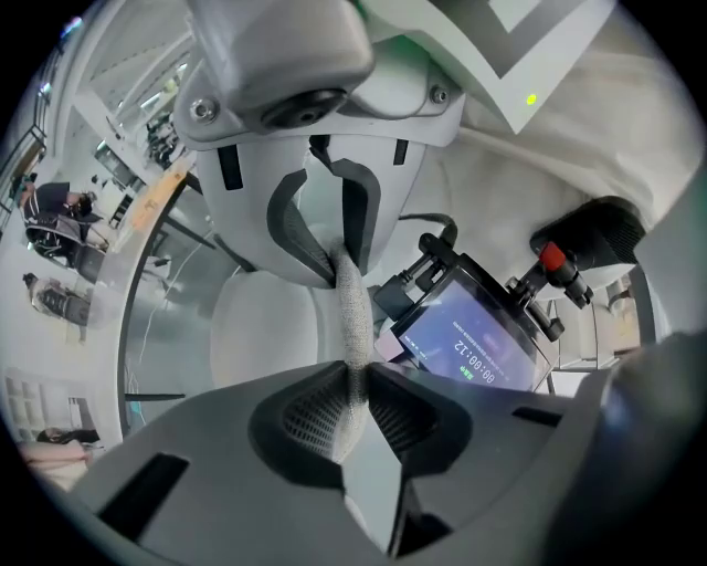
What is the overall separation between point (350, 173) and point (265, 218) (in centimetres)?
4.5

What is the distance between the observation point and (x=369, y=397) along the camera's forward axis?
0.08m

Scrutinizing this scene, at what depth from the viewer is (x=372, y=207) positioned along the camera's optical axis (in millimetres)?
93

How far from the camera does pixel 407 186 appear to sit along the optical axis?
89 mm

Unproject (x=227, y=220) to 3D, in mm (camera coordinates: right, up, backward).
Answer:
(-57, 27, -61)

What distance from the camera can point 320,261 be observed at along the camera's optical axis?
0.11 m

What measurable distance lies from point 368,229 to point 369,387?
0.09 metres

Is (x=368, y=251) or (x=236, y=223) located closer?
(x=236, y=223)

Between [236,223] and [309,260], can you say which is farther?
[309,260]

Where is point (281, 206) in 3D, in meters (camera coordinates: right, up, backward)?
(-0.034, 0.034, -0.069)

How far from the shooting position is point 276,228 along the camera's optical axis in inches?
2.95

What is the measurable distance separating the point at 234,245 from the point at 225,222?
1.3 cm

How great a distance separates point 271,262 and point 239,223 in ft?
0.09

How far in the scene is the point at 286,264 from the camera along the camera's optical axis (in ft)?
0.31

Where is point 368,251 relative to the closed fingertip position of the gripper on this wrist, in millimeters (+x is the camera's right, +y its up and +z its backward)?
(0, 73, -1)

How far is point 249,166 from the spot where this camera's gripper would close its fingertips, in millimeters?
124

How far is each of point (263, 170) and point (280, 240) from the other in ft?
0.12

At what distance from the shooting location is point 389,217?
100 mm

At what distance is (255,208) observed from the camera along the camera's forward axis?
0.06 metres

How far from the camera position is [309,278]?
106mm

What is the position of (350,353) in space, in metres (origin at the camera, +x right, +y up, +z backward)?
(-0.002, -0.034, -0.073)
